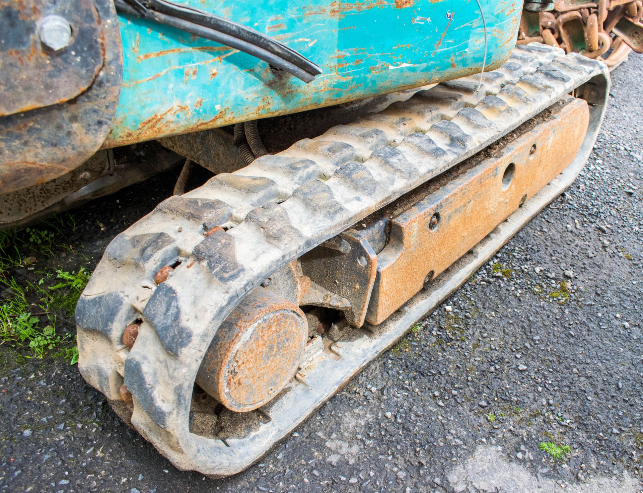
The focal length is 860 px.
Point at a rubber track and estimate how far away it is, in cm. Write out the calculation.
Pixel: (280, 232)
Edge pixels: (83, 375), (550, 47)
Span in the image = √((550 - 83)² + (375 - 47)²) = 571 px
Actual span ≈ 109.1 cm
Depth = focal length · actual span / span in the image = 860 · 109.1 / 571 = 164.3 cm
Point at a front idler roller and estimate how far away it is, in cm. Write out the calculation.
Pixel: (254, 352)
Edge pixels: (220, 402), (287, 302)
Span in the image = √((287 - 220)² + (402 - 302)²) = 120 px
Actual span ≈ 23.3 cm
Depth = focal length · actual span / span in the image = 860 · 23.3 / 120 = 167.0 cm
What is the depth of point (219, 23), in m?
1.470
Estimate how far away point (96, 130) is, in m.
1.402
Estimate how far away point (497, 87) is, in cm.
222.5
